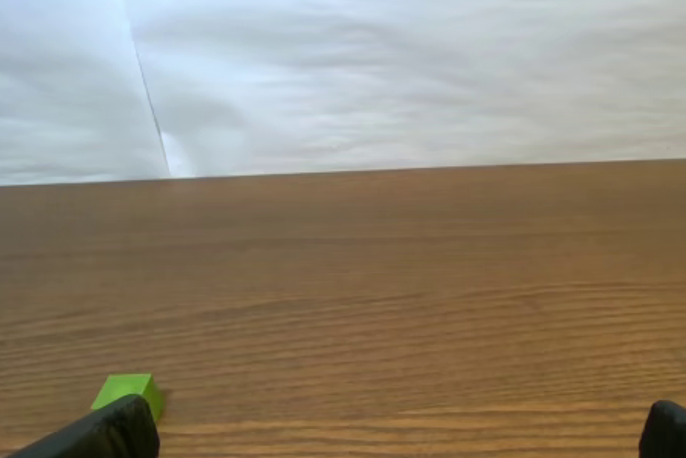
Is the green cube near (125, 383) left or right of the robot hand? left
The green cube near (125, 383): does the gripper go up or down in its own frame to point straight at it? down
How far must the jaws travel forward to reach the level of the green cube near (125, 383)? ~0.160 m
